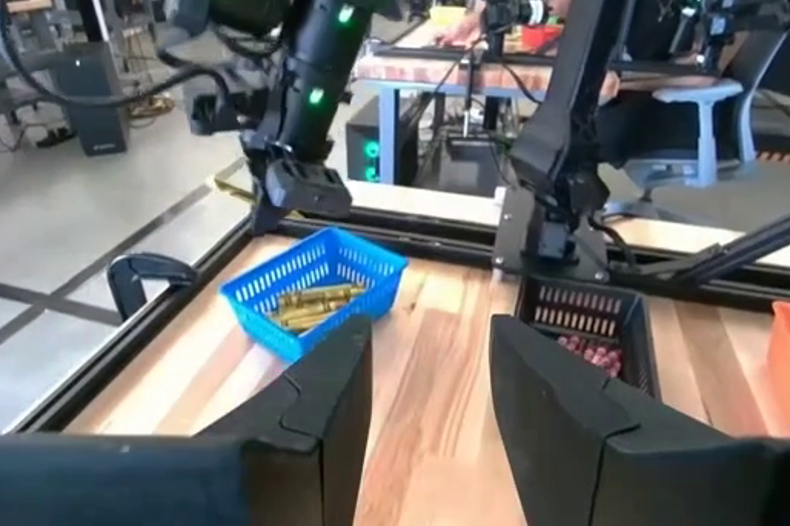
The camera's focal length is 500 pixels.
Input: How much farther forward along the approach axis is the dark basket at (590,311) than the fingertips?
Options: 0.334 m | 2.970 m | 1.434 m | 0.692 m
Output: 0.334 m
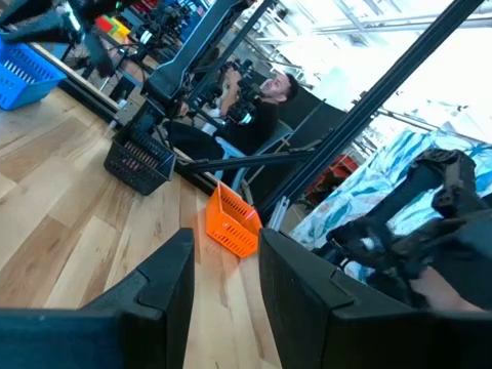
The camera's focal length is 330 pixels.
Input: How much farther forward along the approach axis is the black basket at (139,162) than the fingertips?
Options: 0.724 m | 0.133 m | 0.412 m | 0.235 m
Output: 0.412 m
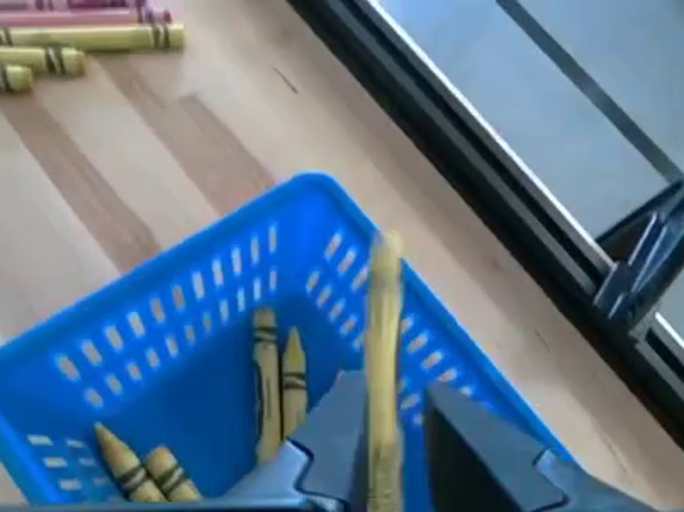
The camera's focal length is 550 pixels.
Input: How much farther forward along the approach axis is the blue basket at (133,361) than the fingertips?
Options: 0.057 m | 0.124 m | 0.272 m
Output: 0.057 m
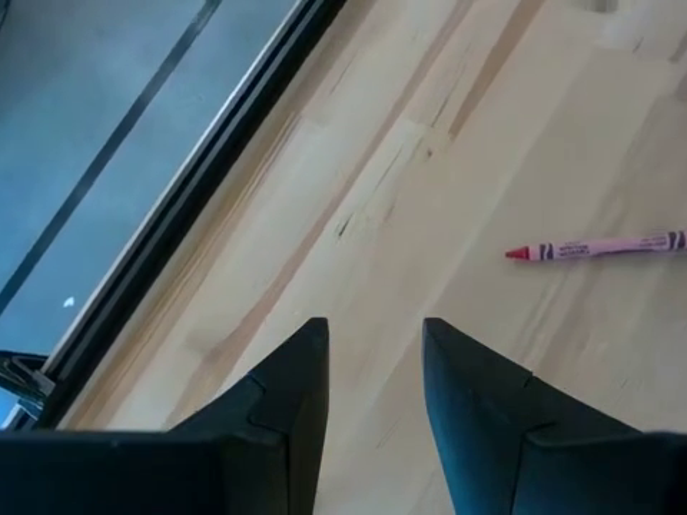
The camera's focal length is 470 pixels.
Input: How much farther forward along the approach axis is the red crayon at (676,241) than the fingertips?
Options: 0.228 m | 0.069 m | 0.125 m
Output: 0.125 m
